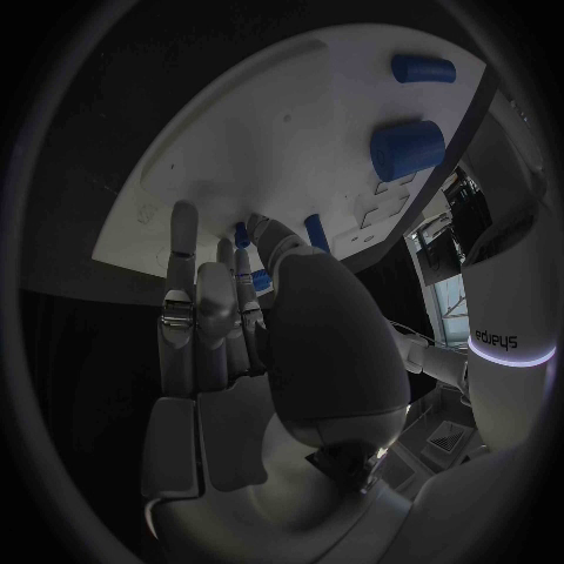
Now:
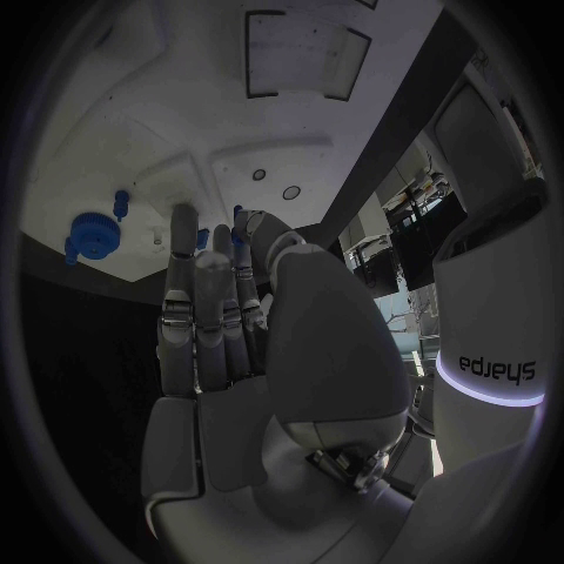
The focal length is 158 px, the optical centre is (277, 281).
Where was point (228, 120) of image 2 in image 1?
[345, 225]
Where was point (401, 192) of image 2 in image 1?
[452, 173]
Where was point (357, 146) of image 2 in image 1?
[405, 206]
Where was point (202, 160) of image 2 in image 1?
[329, 239]
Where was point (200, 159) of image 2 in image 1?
[328, 239]
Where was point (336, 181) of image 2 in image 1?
[394, 222]
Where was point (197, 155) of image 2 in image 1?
[328, 238]
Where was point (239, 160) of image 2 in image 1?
[347, 237]
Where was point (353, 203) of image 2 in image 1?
[406, 224]
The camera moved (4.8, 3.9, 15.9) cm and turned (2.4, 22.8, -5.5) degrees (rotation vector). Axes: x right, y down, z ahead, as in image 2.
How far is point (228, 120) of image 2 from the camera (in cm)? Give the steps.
Match in image 1: (345, 225)
Lens distortion: too large to triangulate
Depth ≈ 8.6 cm
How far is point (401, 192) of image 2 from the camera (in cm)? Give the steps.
Match in image 1: (452, 173)
Lens distortion: too large to triangulate
Depth ≈ 73.8 cm
